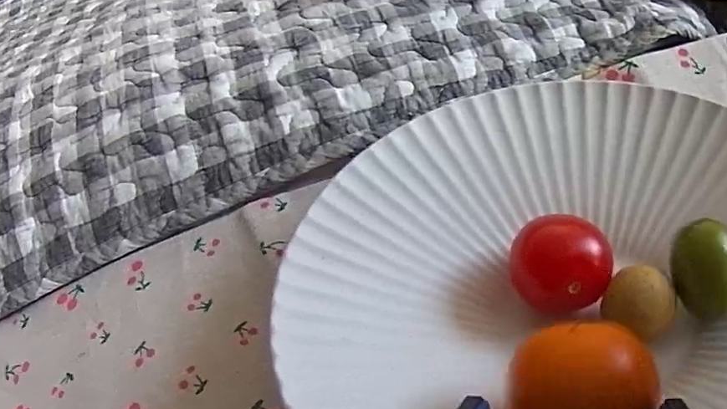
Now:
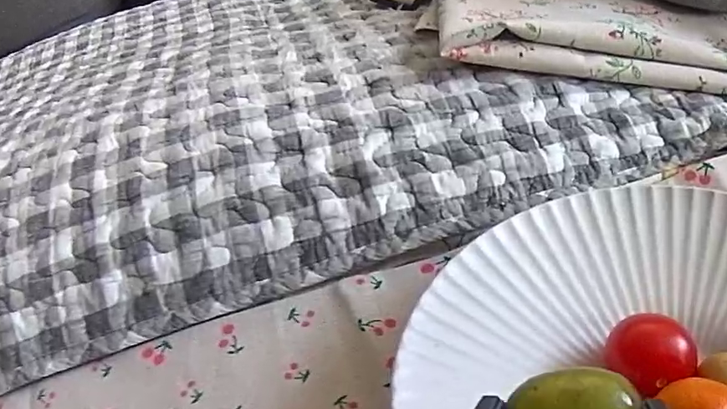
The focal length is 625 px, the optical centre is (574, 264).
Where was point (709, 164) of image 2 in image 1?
[633, 62]
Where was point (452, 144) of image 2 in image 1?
[357, 57]
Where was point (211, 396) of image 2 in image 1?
[118, 336]
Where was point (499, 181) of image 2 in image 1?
[406, 91]
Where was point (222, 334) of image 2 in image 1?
[130, 272]
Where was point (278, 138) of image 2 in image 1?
[183, 68]
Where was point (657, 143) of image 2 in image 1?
[578, 45]
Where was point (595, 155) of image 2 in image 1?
[509, 59]
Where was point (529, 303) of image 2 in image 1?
[426, 208]
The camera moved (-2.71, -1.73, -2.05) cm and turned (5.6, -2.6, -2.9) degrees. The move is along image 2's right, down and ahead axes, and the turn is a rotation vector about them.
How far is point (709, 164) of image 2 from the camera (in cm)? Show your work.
Same point in image 1: (633, 62)
Lens distortion: too large to triangulate
Depth ≈ 35.0 cm
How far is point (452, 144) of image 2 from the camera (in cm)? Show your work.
Same point in image 1: (357, 57)
Lens distortion: too large to triangulate
Depth ≈ 33.2 cm
